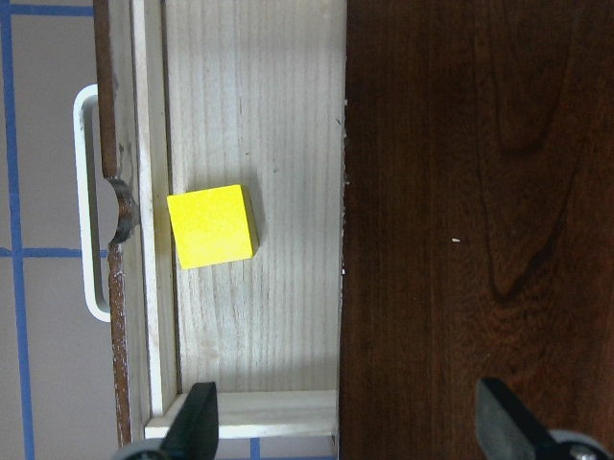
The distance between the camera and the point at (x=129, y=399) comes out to 28.4 cm.
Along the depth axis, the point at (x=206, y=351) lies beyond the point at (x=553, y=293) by 7.5 cm.
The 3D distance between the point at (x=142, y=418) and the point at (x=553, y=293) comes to 27.7 cm.
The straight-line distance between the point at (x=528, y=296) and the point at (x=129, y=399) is 25.7 cm.
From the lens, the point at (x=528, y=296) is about 26.8 cm away.
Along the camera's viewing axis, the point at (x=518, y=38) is 25.2 cm out.
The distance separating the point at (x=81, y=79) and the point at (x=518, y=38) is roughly 39.8 cm.
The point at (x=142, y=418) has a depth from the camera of 30.1 cm.
